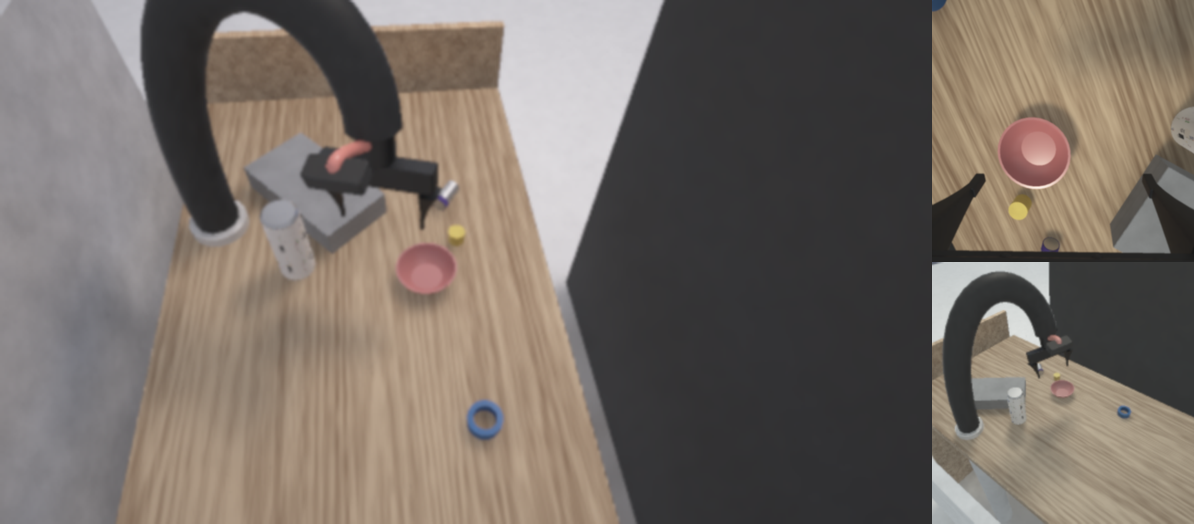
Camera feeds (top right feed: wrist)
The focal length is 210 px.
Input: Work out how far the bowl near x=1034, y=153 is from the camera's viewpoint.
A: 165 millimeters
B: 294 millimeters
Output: B
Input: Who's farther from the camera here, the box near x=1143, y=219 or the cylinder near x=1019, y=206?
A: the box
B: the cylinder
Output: B
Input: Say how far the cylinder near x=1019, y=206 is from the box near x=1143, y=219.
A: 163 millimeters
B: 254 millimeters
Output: A
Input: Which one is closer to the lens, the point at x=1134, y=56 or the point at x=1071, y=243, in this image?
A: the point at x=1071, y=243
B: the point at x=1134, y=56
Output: B
